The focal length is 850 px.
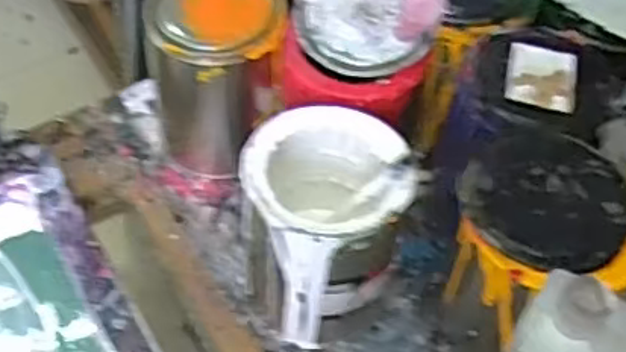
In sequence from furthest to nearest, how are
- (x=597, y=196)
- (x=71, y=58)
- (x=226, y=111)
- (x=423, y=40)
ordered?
(x=71, y=58) > (x=226, y=111) > (x=423, y=40) > (x=597, y=196)

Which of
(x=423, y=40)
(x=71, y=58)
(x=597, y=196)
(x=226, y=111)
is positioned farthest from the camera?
(x=71, y=58)

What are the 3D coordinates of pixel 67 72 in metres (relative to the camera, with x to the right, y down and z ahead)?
(-0.533, -0.225, 1.805)

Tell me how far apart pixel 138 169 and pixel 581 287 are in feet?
1.357

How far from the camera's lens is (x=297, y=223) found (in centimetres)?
53.9

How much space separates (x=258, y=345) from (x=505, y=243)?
0.206m

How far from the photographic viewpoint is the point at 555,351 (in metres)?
0.442

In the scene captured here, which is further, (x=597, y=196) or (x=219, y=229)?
(x=219, y=229)

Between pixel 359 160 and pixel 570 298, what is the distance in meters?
0.220

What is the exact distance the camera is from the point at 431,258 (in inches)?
26.81

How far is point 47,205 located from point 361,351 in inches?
10.50

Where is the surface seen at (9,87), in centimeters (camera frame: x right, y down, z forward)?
(-67.3, -19.7, 183.5)

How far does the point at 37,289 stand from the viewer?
635 mm

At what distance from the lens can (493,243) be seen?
0.537 meters

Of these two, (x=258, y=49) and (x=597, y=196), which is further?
(x=258, y=49)

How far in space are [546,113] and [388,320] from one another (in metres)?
0.194

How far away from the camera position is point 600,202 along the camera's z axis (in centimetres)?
55.1

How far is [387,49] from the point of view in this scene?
624 mm

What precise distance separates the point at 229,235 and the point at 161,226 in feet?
0.188

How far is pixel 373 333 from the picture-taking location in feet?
2.141

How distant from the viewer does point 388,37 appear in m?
0.624

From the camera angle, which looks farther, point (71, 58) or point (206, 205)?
point (71, 58)

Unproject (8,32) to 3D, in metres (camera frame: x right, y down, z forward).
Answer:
(-0.695, -0.327, 1.884)
